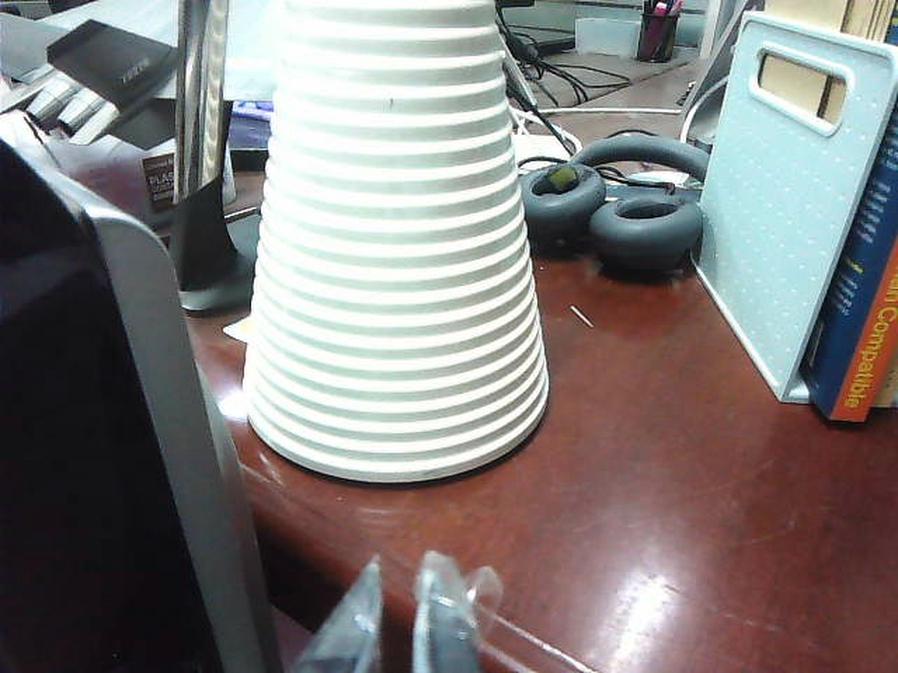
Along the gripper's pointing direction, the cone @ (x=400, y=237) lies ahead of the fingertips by 183 mm.
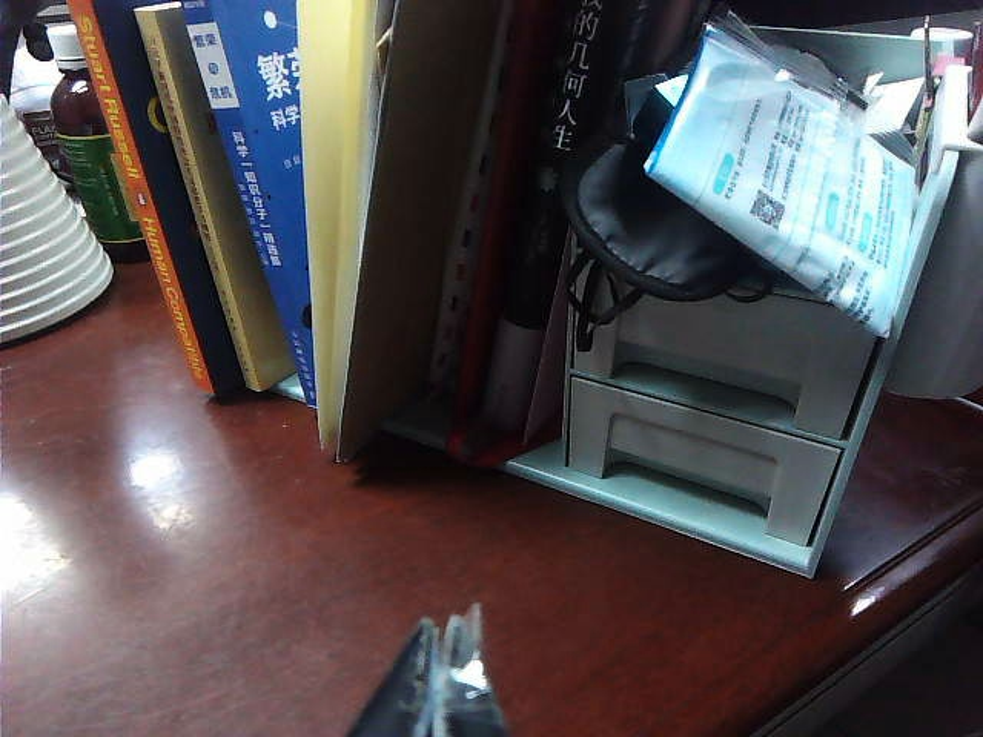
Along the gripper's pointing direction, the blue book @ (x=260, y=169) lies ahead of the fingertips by 269 mm.
